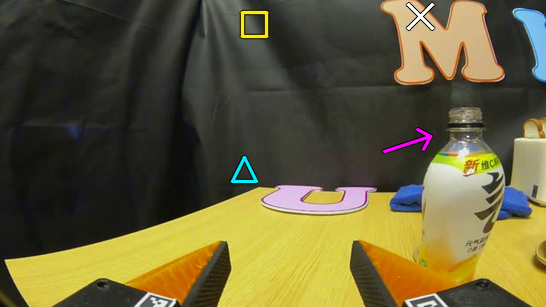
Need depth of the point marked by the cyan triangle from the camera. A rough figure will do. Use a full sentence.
From where the picture was taken, the point marked by the cyan triangle is about 844 millimetres away.

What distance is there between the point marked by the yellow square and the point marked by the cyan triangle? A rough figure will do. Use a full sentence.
From the point marked by the yellow square to the point marked by the cyan triangle it is 621 millimetres.

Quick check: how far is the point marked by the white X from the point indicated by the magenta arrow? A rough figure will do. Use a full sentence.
The direct distance between the point marked by the white X and the point indicated by the magenta arrow works out to 426 millimetres.

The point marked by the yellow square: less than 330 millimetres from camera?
No

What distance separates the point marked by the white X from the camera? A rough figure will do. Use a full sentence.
The camera sees the point marked by the white X at a depth of 534 millimetres.

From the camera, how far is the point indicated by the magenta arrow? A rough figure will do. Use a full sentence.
In this image, the depth of the point indicated by the magenta arrow is roughly 613 millimetres.

